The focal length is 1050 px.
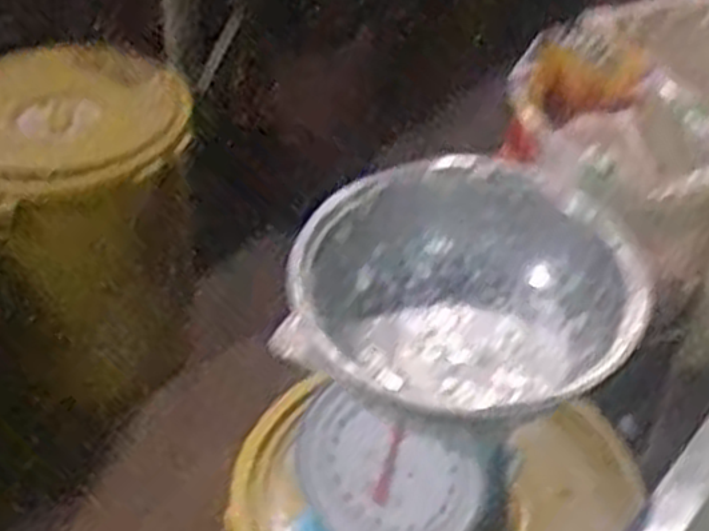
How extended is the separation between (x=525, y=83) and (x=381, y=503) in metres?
0.58

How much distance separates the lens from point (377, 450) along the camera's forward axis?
1.08 metres

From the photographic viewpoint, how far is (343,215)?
3.182 ft

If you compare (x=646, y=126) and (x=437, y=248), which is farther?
(x=646, y=126)

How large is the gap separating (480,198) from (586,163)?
12.35 inches

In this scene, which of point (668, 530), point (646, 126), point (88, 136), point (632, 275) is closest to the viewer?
point (668, 530)

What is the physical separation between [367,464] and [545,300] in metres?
0.26

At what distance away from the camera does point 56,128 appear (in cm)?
161.2

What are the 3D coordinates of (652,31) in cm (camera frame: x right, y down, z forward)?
(43.2, -34.1, 153.9)

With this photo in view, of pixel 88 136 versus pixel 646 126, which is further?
pixel 88 136

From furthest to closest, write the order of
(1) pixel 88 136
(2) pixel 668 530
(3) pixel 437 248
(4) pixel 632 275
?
1. (1) pixel 88 136
2. (3) pixel 437 248
3. (4) pixel 632 275
4. (2) pixel 668 530

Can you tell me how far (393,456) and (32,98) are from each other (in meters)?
0.86

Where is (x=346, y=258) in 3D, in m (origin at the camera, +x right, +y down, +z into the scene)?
(-0.008, -0.007, 0.982)

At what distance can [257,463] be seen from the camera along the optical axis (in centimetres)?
116.2

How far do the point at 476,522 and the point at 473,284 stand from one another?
0.23 metres

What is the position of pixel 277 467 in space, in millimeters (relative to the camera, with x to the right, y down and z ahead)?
(-87, 226, 1167)

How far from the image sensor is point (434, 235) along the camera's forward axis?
1.02m

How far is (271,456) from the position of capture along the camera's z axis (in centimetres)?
116.9

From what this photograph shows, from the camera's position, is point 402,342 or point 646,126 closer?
point 402,342

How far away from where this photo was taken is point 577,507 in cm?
117.8

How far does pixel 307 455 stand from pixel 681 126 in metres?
0.63

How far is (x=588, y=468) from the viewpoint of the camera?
1183 millimetres

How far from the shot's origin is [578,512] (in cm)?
117.6
